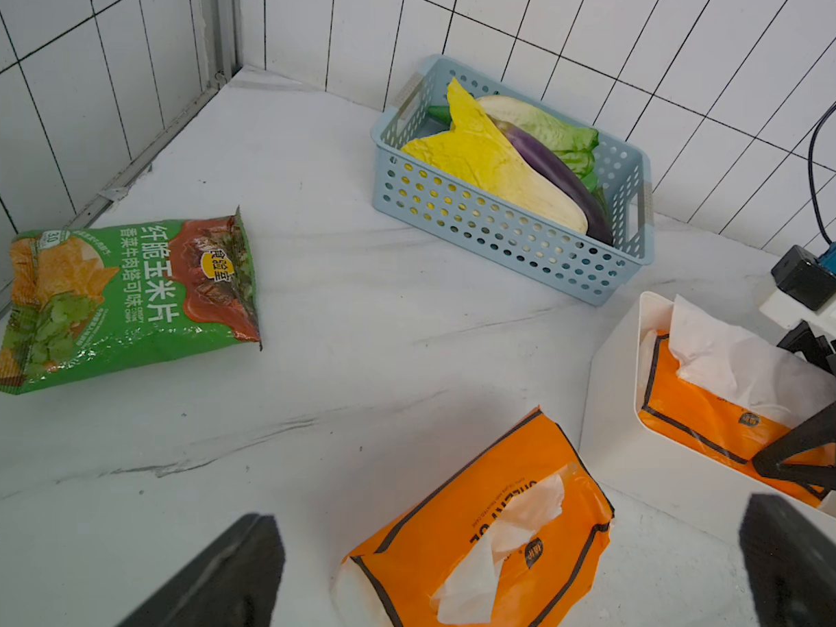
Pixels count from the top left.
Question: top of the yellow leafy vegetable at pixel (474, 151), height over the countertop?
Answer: 4.1 in

